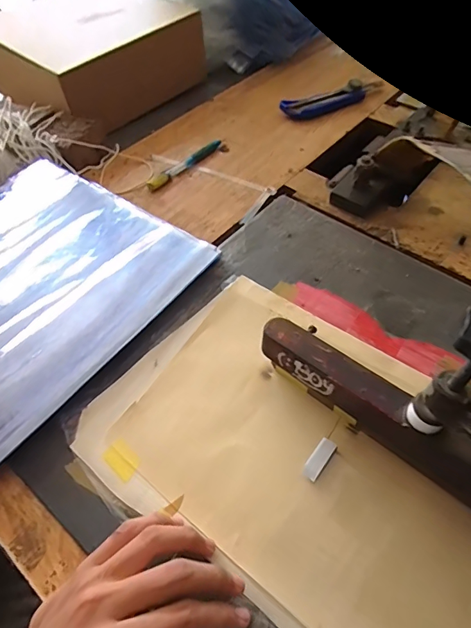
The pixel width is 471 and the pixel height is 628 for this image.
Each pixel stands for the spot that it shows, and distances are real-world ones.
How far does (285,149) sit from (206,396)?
1.282ft

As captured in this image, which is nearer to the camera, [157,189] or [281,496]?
[281,496]

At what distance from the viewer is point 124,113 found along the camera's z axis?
60.2 centimetres

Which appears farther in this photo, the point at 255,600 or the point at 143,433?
the point at 143,433

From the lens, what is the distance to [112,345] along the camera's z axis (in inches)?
14.50

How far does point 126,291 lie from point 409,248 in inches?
12.05

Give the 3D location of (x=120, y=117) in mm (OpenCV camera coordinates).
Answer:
(-163, -279, 600)

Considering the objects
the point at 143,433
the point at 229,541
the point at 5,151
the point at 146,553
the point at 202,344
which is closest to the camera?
the point at 146,553

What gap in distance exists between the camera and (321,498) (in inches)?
11.85

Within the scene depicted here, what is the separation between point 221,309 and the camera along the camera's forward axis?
41.1 centimetres

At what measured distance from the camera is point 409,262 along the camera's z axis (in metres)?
0.45

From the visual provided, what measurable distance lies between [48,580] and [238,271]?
304 mm

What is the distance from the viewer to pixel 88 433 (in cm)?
33.9

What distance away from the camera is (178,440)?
0.33m

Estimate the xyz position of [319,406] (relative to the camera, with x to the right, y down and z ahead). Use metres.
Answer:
(0.069, 0.075, 0.346)

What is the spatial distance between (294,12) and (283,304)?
23.07 inches

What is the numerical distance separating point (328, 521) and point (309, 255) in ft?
0.87

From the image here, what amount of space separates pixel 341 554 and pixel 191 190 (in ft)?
1.41

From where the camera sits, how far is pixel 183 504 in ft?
1.00

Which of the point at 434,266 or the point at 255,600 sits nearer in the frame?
the point at 255,600

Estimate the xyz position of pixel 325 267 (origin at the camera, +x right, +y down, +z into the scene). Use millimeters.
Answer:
(94, -49, 445)

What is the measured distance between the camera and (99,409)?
1.152ft

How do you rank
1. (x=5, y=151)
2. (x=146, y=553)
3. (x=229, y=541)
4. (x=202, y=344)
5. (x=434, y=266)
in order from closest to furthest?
1. (x=146, y=553)
2. (x=229, y=541)
3. (x=202, y=344)
4. (x=434, y=266)
5. (x=5, y=151)
